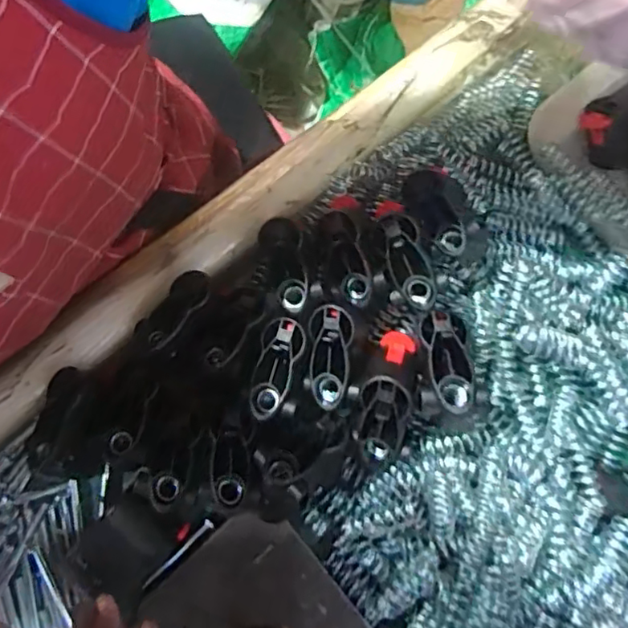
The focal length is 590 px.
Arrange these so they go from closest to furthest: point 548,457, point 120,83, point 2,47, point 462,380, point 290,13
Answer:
point 2,47, point 120,83, point 462,380, point 548,457, point 290,13

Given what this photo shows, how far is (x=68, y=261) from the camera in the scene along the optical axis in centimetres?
34.5

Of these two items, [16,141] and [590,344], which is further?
[590,344]

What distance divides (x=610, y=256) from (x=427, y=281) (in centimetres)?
15.7

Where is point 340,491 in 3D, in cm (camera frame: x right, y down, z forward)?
(1.1, 10.9, 42.4)

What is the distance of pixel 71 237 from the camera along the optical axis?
0.33 m

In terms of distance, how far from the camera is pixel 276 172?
1.403 ft

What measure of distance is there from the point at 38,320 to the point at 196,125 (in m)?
0.21

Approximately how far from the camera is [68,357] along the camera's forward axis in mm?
377

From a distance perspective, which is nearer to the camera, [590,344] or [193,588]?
[193,588]

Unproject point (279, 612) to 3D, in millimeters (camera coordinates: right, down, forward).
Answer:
(-28, 178, 410)

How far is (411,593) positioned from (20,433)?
25.9 cm

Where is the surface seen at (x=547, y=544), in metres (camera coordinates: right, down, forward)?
(0.126, 0.125, 0.409)

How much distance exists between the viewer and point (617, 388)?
441 mm

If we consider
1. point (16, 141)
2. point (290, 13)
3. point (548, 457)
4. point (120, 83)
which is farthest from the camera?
point (290, 13)

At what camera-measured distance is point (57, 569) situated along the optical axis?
371 mm

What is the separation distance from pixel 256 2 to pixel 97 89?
585mm

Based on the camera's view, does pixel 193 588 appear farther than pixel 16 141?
Yes

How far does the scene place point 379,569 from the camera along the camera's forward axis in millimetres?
412

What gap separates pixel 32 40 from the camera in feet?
0.68

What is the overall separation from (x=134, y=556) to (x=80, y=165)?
9.63 inches

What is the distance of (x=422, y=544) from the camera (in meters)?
0.41

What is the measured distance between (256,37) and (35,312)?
74.6 cm
